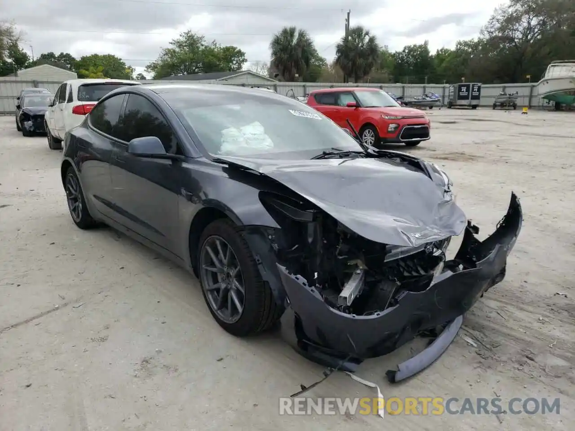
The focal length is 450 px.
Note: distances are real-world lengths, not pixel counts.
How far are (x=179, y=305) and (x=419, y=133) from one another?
1017cm

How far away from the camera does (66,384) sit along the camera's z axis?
8.61ft

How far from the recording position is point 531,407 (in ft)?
7.95

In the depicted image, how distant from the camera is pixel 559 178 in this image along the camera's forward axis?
26.1 feet

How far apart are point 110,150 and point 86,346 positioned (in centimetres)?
196

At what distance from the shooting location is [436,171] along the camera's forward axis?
3.41m

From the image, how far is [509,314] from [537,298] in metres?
0.44

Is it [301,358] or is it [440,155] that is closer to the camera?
[301,358]

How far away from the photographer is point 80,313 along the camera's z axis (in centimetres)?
343

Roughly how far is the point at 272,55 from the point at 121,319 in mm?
55124

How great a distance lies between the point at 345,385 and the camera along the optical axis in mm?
2609

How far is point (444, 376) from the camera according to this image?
8.75 feet

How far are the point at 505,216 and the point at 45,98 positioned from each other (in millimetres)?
17340

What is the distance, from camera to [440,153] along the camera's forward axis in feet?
37.5

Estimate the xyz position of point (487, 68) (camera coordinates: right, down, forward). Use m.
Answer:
(22.96, -16.88, 52.00)

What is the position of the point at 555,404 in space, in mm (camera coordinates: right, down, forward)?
(1447, 1020, 2447)

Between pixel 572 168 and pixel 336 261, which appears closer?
pixel 336 261

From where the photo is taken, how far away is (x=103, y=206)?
455 cm

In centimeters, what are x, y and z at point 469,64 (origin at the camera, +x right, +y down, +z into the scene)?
(2170, -1801, 5400)

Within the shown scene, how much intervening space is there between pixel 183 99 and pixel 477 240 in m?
2.59

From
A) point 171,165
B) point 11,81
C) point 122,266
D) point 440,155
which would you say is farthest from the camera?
point 11,81

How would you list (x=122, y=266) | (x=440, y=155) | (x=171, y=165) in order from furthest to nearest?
1. (x=440, y=155)
2. (x=122, y=266)
3. (x=171, y=165)

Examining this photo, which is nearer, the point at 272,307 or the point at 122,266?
the point at 272,307
